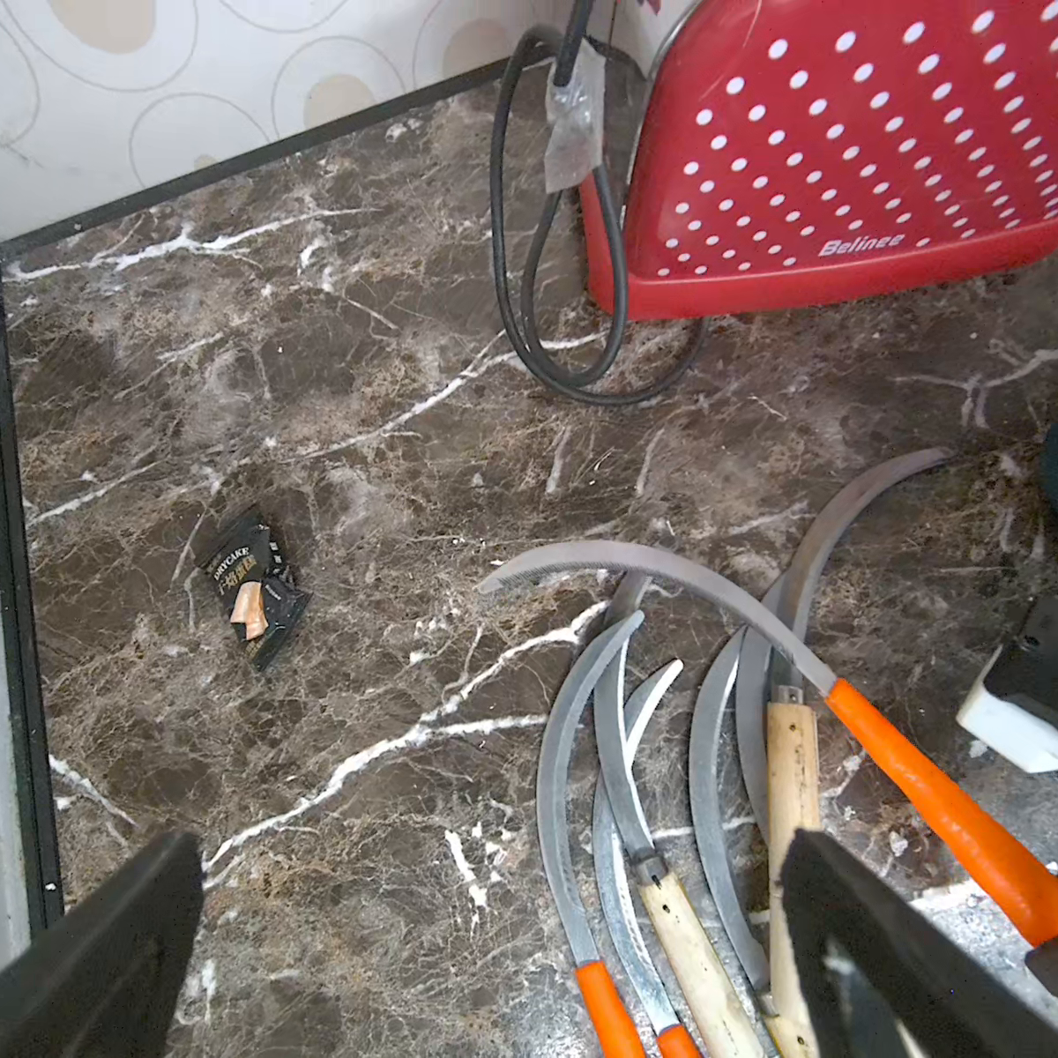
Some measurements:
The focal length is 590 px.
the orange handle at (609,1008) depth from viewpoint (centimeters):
29
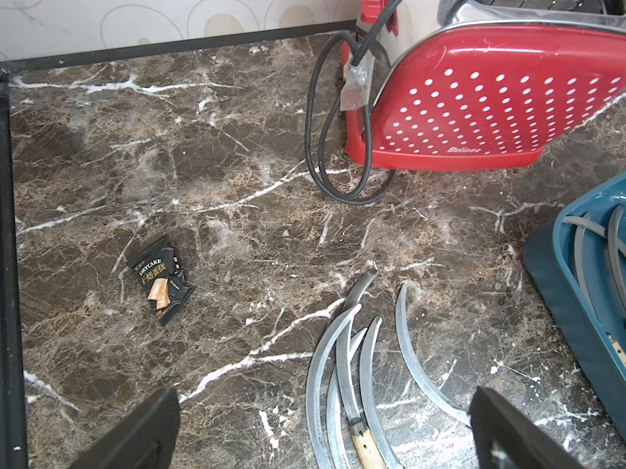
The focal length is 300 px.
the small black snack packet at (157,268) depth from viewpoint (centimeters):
32
